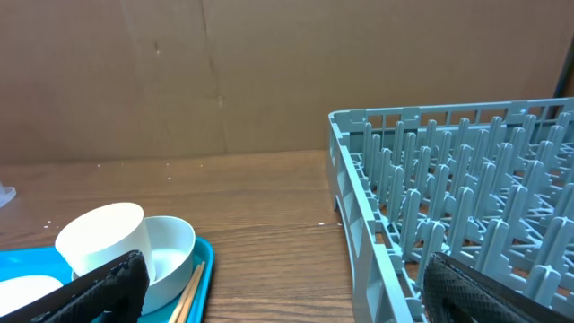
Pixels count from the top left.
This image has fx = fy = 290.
(1) Depth reading at the cup @ (106,232) in cm? Return JSON.
Solution: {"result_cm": 27.0}
(2) Is the target, the cup @ (106,232), left or right of where the fingers are? Return JSON.
Solution: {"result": "left"}
